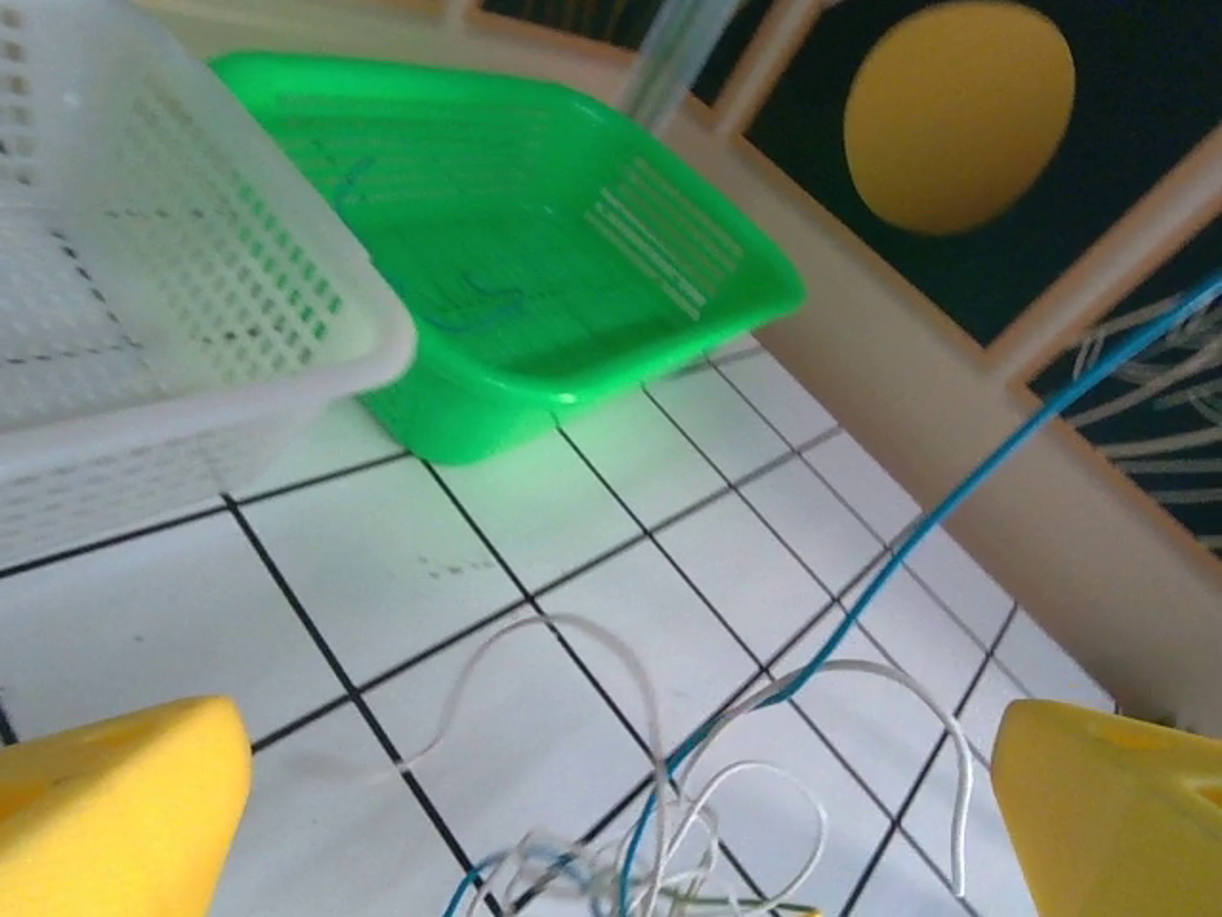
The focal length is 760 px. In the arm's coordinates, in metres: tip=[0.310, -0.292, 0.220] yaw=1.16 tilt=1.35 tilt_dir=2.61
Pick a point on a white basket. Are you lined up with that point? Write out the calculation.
White basket: pixel (193, 304)
Going straight down, the gripper lands: below the picture
Gap right in the picture ~ -0.131 m
Gap up in the picture ~ 0.263 m
Picture right, in the arm's axes = (cos(yaw), sin(yaw)) = (cos(1.16), sin(1.16)) = (0.399, 0.917)
Picture up, in the arm's axes = (-sin(yaw), cos(yaw)) = (-0.917, 0.399)
Move = gap right * picture right + gap up * picture up = -0.131 * (0.399, 0.917) + 0.263 * (-0.917, 0.399) = (-0.293, -0.015) m
New position = tip + move = (0.310, -0.292) + (-0.293, -0.015) = (0.017, -0.307) m
Length of the move = sqrt((-0.293)**2 + (-0.015)**2) = 0.293 m
Lined up (within 0.02 m)? 0.293 >= 0.02, so no
